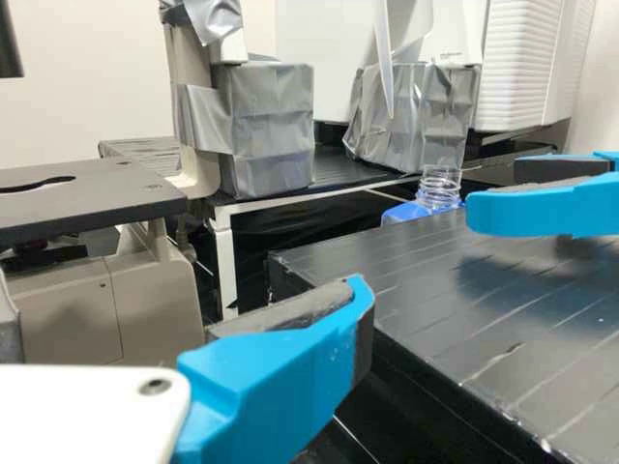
From this vantage point, how far off is the point at (x=424, y=144)?
A: 45 cm
B: 23 cm
A: 45 cm
Please compute the straight-line distance between the point at (x=281, y=259) and the point at (x=581, y=92).
A: 63 cm
B: 20 cm
C: 35 cm
D: 114 cm
A: 63 cm
Relative to the camera, is the point at (x=566, y=14) nearer than the point at (x=581, y=92)?
A: Yes
B: No
A: Yes
Depth estimate for the point at (x=281, y=259), please.
A: 13 cm
B: 25 cm
B: 25 cm
